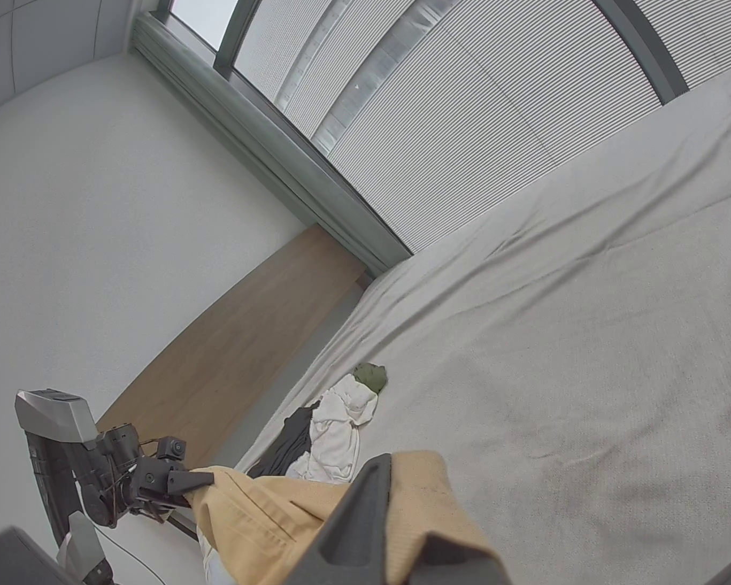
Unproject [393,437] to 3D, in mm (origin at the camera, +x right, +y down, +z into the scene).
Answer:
(42, 229, 401)

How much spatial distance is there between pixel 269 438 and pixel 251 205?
118.3 cm

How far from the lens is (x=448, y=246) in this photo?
101.5 centimetres

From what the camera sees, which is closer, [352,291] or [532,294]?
[532,294]

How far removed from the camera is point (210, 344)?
101.6 centimetres

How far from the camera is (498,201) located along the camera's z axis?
112.2cm

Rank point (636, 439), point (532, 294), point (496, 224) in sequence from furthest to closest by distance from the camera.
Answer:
point (496, 224), point (532, 294), point (636, 439)

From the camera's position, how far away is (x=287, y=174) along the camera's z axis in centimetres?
138.5

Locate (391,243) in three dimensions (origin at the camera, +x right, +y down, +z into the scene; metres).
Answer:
(0.130, -0.256, 1.419)

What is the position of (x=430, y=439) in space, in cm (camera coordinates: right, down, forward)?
(8.6, 19.9, 33.8)

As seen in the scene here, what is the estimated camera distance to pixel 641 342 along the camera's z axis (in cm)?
19.1

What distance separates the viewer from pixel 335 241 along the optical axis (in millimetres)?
1565

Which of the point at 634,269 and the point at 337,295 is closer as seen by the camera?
the point at 634,269

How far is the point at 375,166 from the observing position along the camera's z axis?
134.3 centimetres

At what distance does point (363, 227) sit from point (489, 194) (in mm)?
631

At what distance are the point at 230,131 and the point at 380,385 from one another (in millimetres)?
1574

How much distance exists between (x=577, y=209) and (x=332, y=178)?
45.45 inches

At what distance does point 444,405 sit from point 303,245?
1.233 metres

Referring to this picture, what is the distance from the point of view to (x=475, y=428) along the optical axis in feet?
0.965

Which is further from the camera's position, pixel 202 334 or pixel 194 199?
pixel 194 199

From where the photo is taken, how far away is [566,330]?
29.0 cm

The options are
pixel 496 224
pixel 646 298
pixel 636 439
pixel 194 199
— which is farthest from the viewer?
pixel 194 199

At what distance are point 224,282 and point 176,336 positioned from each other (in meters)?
0.323
